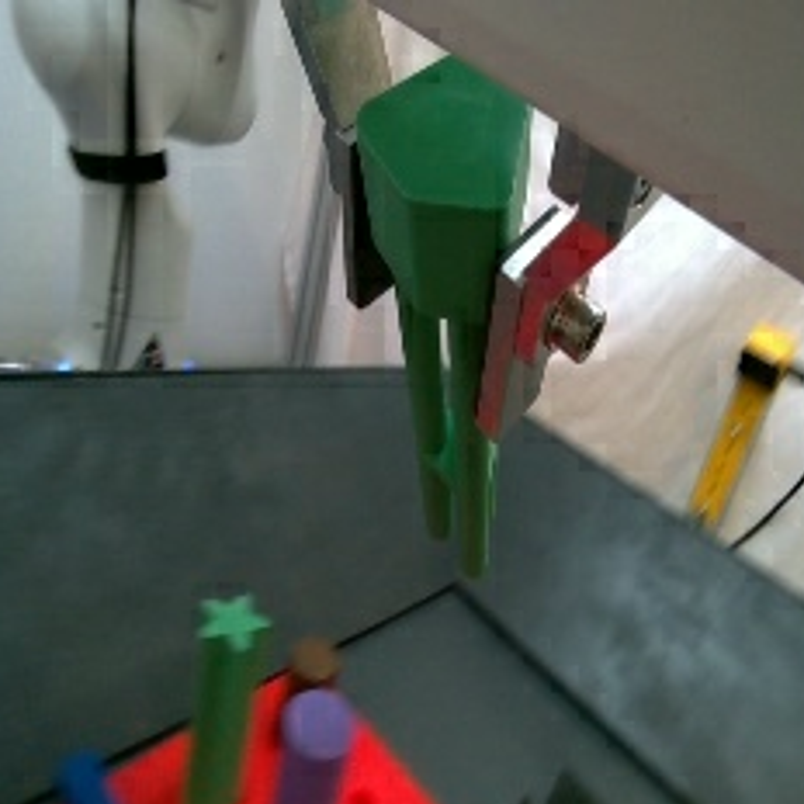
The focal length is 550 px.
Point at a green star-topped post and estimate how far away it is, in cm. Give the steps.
Pixel: (233, 635)
Opposite edges: (196, 708), (248, 714)
Span in pixels = √((248 - 196)² + (714 - 708)²) = 52 px
Real span ≈ 2.8 cm
Depth = focal length · real span / span in pixels = 550 · 2.8 / 52 = 29.6 cm
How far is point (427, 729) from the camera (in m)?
0.485
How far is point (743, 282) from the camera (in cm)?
63.1
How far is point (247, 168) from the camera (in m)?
1.003
